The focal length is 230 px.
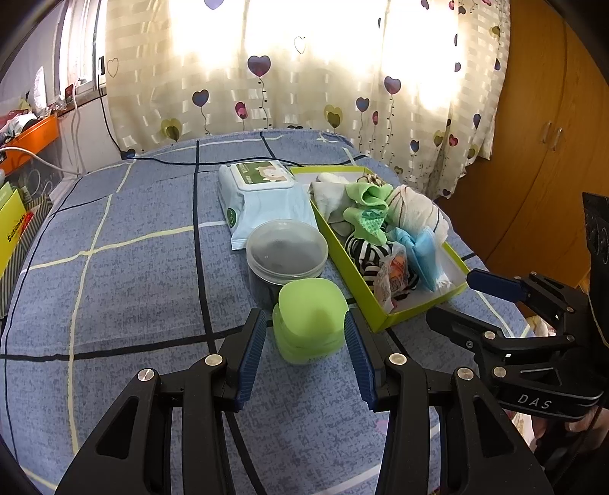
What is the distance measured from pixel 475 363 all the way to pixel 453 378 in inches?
7.82

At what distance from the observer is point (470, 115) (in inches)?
23.60

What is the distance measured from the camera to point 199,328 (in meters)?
0.193

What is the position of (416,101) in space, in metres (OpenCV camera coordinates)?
(0.389, -0.525, 0.598)

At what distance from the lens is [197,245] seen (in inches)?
10.43

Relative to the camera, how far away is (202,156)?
0.454 m

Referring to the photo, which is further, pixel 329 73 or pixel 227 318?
pixel 329 73

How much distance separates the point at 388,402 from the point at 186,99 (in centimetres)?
65.0

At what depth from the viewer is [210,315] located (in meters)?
0.204

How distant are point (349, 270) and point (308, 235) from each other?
0.060m

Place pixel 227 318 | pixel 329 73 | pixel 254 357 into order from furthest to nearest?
pixel 329 73 > pixel 227 318 > pixel 254 357

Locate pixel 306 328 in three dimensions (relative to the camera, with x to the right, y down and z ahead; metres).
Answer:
(0.002, 0.047, 0.146)

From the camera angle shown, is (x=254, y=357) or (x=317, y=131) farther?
(x=317, y=131)

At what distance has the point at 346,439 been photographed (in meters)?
0.138

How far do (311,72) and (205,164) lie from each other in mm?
387

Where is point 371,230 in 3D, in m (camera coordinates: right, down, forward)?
(0.072, -0.026, 0.239)

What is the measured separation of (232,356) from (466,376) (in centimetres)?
8.7

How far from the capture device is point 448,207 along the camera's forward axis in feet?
3.110

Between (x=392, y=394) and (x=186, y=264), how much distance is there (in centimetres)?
24.3

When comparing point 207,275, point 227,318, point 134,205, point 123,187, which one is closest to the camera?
point 227,318

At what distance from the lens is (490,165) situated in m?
0.693

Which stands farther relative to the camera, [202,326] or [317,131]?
[317,131]

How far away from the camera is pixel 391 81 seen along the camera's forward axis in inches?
22.76
